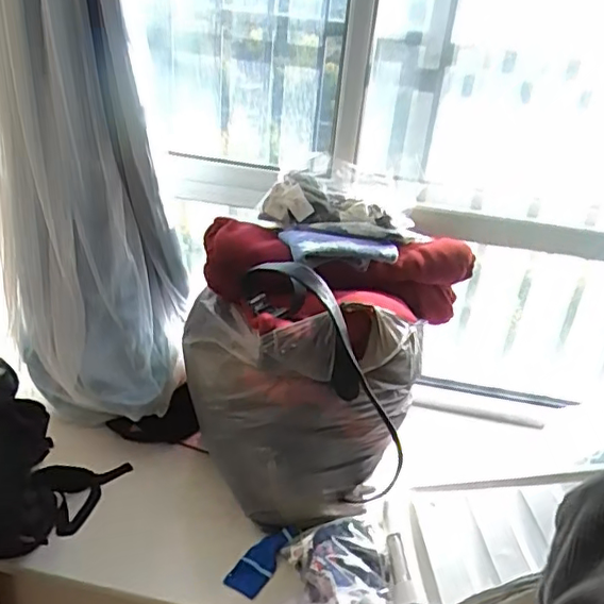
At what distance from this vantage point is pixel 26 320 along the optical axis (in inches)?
62.67

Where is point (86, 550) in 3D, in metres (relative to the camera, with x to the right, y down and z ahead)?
(-0.424, 0.488, 1.241)

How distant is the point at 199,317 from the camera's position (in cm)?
135.3

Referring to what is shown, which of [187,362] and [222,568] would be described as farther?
[187,362]

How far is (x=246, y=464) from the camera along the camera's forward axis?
1.21 metres

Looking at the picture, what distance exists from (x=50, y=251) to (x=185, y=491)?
0.66m

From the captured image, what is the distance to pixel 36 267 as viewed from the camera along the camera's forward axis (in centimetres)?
158.1

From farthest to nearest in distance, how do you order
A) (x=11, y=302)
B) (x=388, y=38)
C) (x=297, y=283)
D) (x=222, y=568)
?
1. (x=11, y=302)
2. (x=388, y=38)
3. (x=222, y=568)
4. (x=297, y=283)

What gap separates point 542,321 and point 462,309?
0.23 metres

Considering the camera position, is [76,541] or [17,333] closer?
[76,541]

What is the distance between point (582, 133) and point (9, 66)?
1345mm

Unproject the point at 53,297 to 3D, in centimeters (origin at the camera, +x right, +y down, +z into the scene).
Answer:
(-60.7, -1.2, 154.1)

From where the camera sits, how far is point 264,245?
49.15 inches

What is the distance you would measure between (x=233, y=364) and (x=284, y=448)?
0.611 feet

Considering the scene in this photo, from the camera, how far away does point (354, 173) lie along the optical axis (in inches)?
53.12

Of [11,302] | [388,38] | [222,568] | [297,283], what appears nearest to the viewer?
[297,283]

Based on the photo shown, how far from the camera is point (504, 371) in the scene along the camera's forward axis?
174.1cm

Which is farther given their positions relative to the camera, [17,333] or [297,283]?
[17,333]

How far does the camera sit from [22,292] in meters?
1.60

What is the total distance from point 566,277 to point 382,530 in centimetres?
74.6

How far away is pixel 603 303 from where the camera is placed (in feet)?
4.89

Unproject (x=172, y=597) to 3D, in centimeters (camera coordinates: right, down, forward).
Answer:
(-23.9, 54.6, 116.7)

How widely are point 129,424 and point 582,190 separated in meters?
1.15
